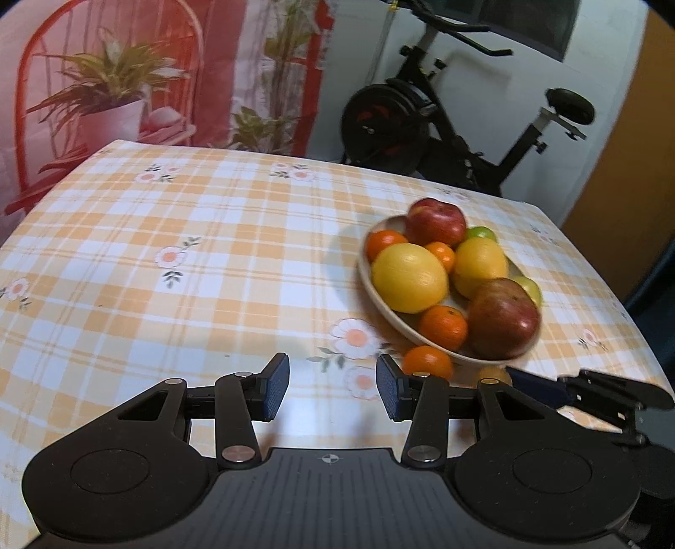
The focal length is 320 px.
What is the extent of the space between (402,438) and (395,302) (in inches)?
3.94

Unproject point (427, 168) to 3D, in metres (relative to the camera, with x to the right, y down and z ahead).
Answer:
(0.430, -0.516, 1.277)

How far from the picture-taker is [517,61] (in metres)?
0.938

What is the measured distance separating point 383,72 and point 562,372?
167.1 cm

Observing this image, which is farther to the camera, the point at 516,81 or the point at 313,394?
the point at 516,81

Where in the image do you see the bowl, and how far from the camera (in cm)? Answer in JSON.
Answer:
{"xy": [371, 292], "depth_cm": 23.7}

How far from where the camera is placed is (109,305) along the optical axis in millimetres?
204

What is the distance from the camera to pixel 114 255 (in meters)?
0.241

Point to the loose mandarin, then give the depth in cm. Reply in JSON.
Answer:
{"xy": [427, 362], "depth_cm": 19.4}

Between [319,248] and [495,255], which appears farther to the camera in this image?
[319,248]

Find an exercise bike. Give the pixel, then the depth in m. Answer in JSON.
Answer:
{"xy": [443, 127], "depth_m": 1.109}

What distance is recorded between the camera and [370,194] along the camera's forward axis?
415mm

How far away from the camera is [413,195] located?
1.463 ft

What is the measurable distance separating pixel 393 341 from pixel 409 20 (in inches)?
67.89

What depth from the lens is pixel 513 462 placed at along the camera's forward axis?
5.1 cm

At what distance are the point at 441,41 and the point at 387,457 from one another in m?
1.707

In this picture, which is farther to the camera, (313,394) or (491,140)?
(491,140)

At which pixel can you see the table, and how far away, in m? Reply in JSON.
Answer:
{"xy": [169, 237], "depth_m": 0.274}

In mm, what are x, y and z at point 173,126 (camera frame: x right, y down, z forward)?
(-340, -344, 559)

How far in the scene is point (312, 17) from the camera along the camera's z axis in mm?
665

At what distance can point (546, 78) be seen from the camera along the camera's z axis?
0.888 meters
